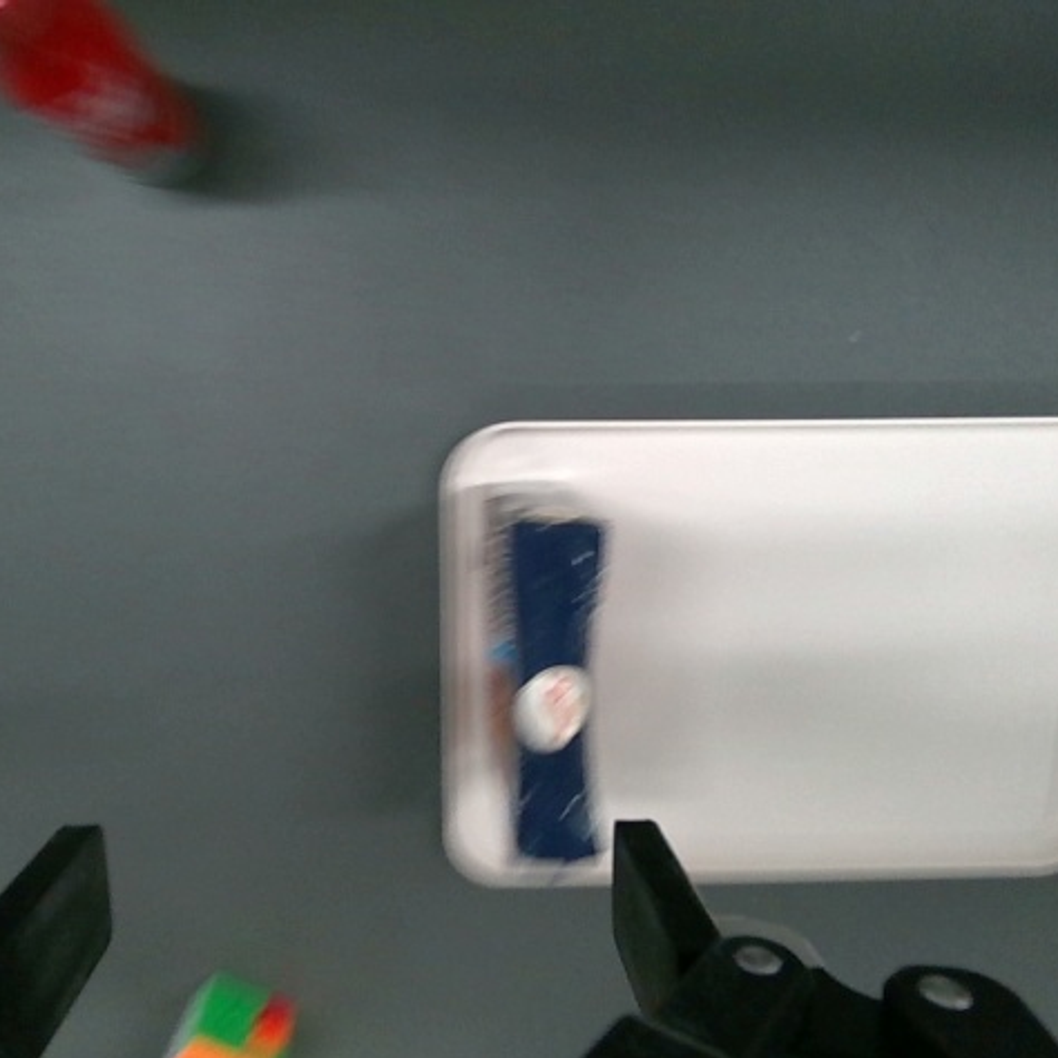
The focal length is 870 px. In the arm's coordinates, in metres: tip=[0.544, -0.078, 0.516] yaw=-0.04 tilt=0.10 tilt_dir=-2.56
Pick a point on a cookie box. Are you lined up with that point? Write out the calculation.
Cookie box: pixel (550, 686)
Going straight down, the gripper lands at: (436, 523)
Offset right in the picture ≈ 0.056 m
Offset up in the picture ≈ -0.064 m
Picture right, in the arm's axes = (cos(yaw), sin(yaw)) = (cos(-0.04), sin(-0.04)) = (0.999, -0.040)
Picture up, in the arm's axes = (-sin(yaw), cos(yaw)) = (0.040, 0.999)
Move = offset right * picture right + offset up * picture up = 0.056 * (0.999, -0.040) + (-0.064) * (0.040, 0.999) = (0.053, -0.066) m
Target = tip + move = (0.544, -0.078) + (0.053, -0.066) = (0.597, -0.144) m
Length of the move = sqrt(0.053^2 + (-0.066)^2) = 0.085 m
Lined up (within 0.02 m)? 0.085 >= 0.02, so no
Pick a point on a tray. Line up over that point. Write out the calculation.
Tray: pixel (858, 650)
Going straight down, the gripper lands at: (436, 523)
Offset right in the picture ≈ 0.225 m
Offset up in the picture ≈ -0.071 m
Picture right, in the arm's axes = (cos(yaw), sin(yaw)) = (cos(-0.04), sin(-0.04)) = (0.999, -0.040)
Picture up, in the arm's axes = (-sin(yaw), cos(yaw)) = (0.040, 0.999)
Move = offset right * picture right + offset up * picture up = 0.225 * (0.999, -0.040) + (-0.071) * (0.040, 0.999) = (0.222, -0.080) m
Target = tip + move = (0.544, -0.078) + (0.222, -0.080) = (0.766, -0.158) m
Length of the move = sqrt(0.222^2 + (-0.080)^2) = 0.236 m
Lined up before moving (within 0.02 m)? 0.236 >= 0.02, so no
